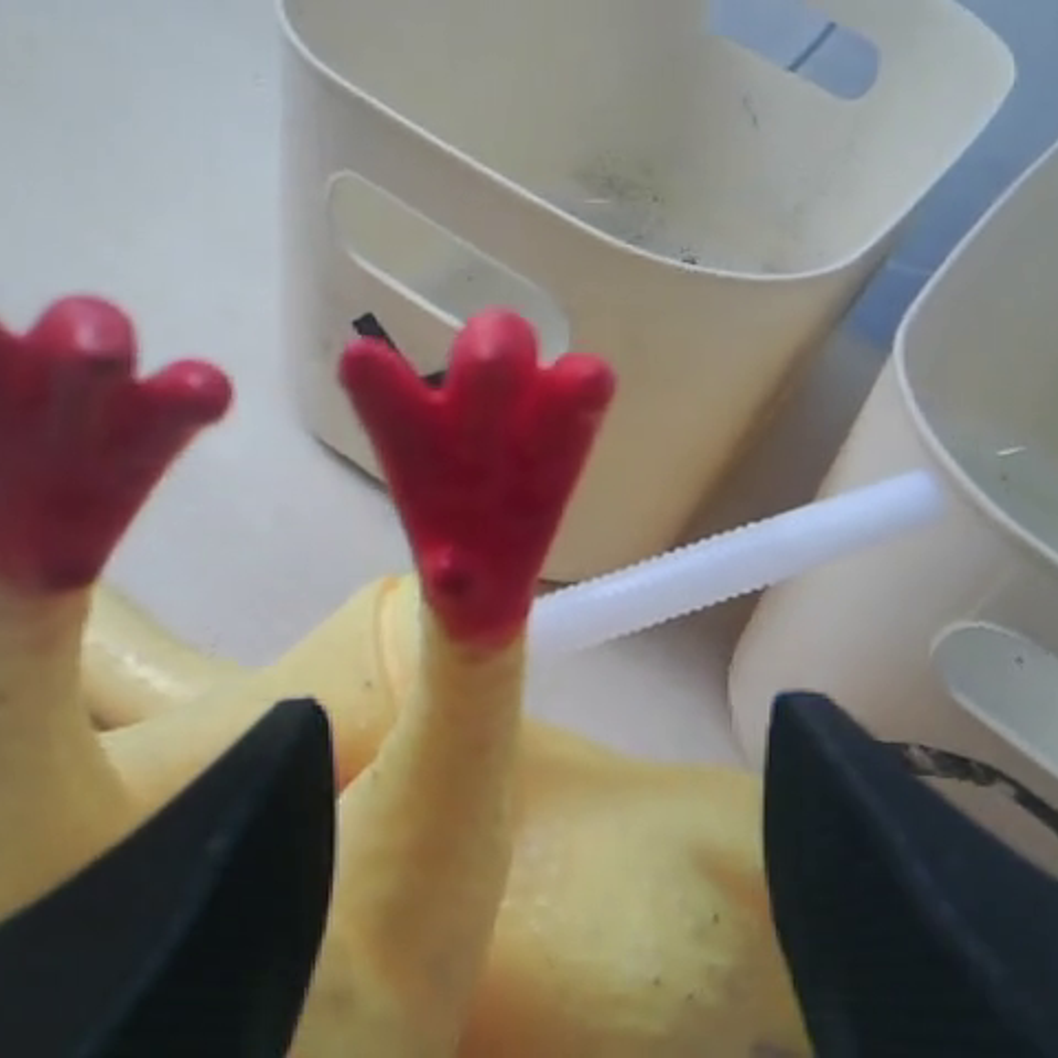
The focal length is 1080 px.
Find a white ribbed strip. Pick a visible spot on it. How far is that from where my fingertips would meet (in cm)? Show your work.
Where the fingertips would meet: at (547, 769), depth ≈ 12.0 cm
White ribbed strip: at (735, 565), depth ≈ 20.9 cm
Forward = object depth − fingertip depth = 20.9 − 12.0 = 8.9 cm
Right of the fingertips ≈ 3.6 cm
Down from the fingertips ≈ -1.6 cm
Distance = √(forward² + right² + down²) = √(8.9² + 3.6² + (-1.6)²) = 9.7 cm
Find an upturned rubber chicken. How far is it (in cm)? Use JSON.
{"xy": [611, 904], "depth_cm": 20.9}
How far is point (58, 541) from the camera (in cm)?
10.3
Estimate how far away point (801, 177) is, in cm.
47.7
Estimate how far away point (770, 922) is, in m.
0.22
